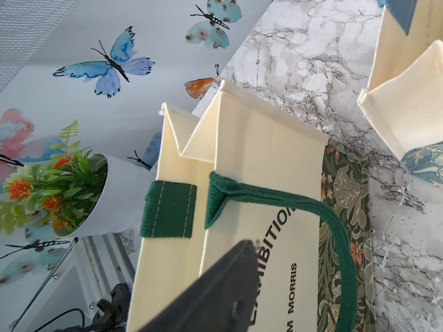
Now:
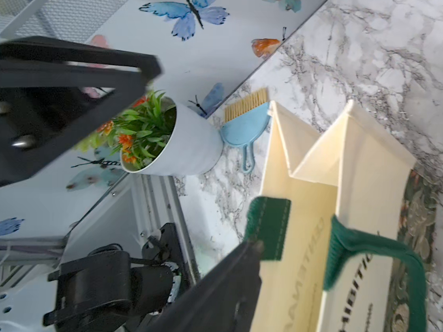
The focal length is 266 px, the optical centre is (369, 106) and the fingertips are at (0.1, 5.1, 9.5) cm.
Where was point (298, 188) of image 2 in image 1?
[202, 173]
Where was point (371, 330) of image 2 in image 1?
[299, 287]
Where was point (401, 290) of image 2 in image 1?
[335, 255]
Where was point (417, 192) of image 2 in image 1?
[342, 168]
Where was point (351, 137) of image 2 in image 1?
[230, 111]
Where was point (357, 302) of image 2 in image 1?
[272, 259]
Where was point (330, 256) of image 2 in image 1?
[209, 200]
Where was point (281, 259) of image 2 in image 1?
[191, 236]
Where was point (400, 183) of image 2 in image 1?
[315, 158]
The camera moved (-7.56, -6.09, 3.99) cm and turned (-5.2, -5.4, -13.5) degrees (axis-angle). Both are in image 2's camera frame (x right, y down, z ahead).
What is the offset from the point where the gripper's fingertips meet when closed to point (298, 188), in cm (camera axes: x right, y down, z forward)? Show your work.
Same point in image 1: (202, 173)
Lens distortion: small
With the camera's turn undone = (202, 173) rotated by (5.2, 5.4, 13.5) degrees = (229, 110)
Parallax in y = 110 - 188 = -78 px
Pixels from centre = 110 - 106 = 4 px
Depth = (focal length × move down - pixels from centre × move ahead) / parallax = (266 × (-6.09) - 4 × 3.99) / (-78) = (-1619.94 - 15.96) / (-78) = -1635.9 / (-78) = 21.0 cm
Right of the camera ≈ -5.7 cm
Down from the camera ≈ 6.1 cm
Offset = (right, down, depth) - fingertips = (-5.7, 6.1, 21.0) - (0.1, 5.1, 9.5) = (-5.8, 1.0, 11.5) cm
Between the fingers? no
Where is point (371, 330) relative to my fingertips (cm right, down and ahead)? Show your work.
Same point in image 1: (299, 287)
Lens distortion: small
With the camera's turn undone = (299, 287) rotated by (5.2, 5.4, 13.5) degrees = (294, 233)
Parallax in y = 233 - 330 = -97 px
Pixels from centre = 233 - 106 = 127 px
Depth = (focal length × move down - pixels from centre × move ahead) / parallax = (266 × (-6.09) - 127 × 3.99) / (-97) = (-1619.94 - 506.73) / (-97) = -2126.67 / (-97) = 21.9 cm
Right of the camera ≈ 0.1 cm
Down from the camera ≈ 17.2 cm
Offset = (right, down, depth) - fingertips = (0.1, 17.2, 21.9) - (0.1, 5.1, 9.5) = (0.0, 12.1, 12.4) cm
Between the fingers? no
